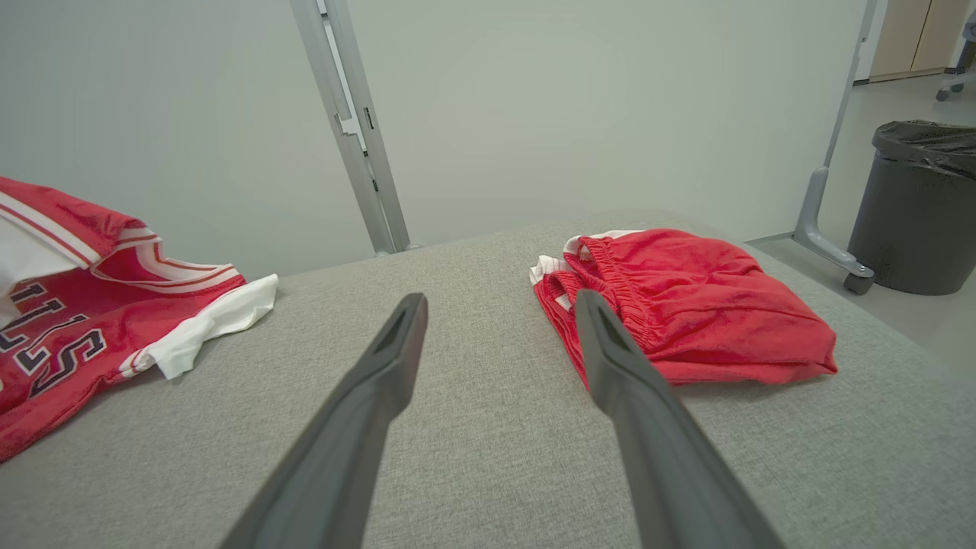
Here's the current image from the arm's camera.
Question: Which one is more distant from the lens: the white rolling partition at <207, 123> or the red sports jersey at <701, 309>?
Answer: the white rolling partition

